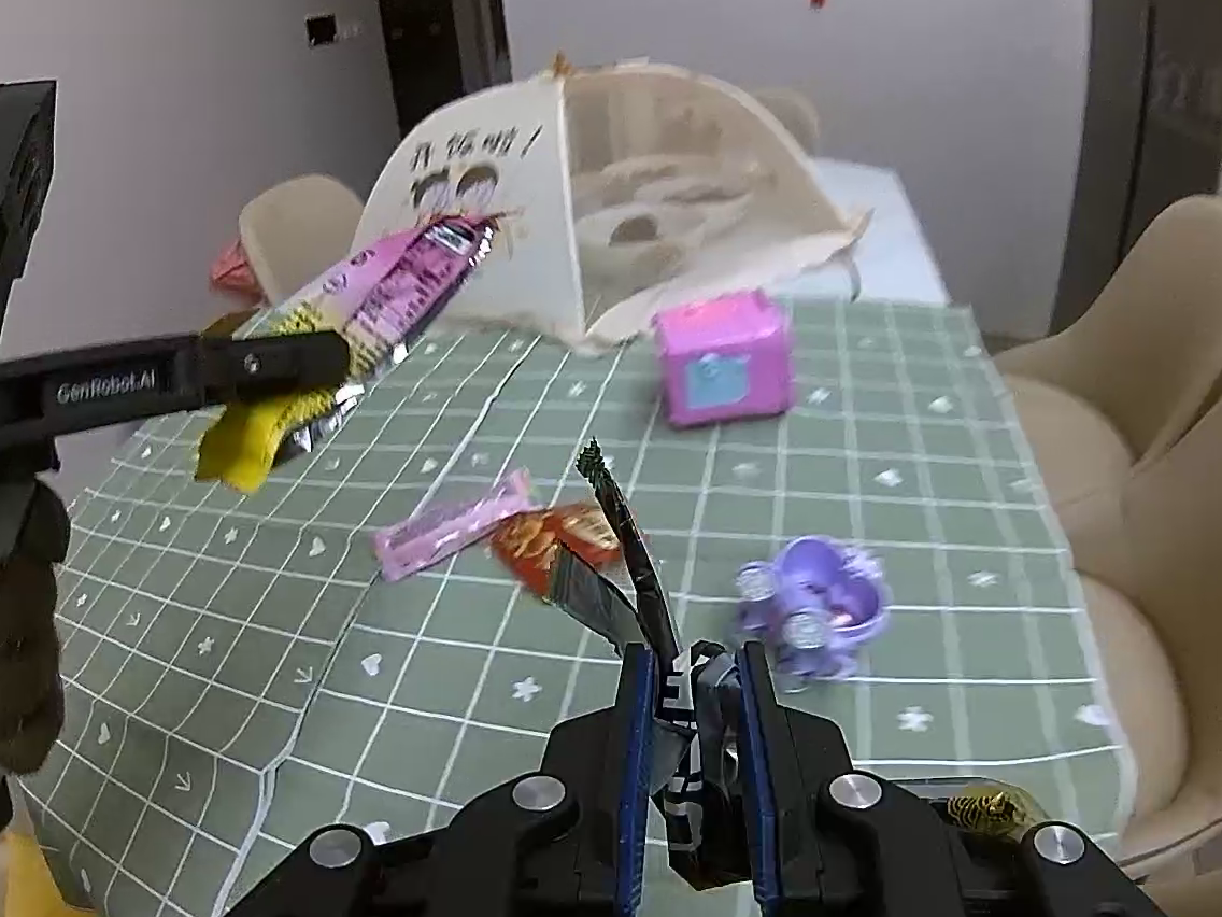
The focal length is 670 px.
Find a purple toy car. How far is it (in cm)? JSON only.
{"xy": [813, 601], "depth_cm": 30.6}
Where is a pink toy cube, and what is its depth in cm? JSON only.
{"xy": [722, 358], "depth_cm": 45.0}
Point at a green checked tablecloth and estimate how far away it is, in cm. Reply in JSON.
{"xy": [905, 531], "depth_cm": 40.0}
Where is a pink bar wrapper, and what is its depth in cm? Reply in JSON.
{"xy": [453, 525], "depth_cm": 40.5}
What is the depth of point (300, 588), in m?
0.388
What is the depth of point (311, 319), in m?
0.189
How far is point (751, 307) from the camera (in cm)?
46.3
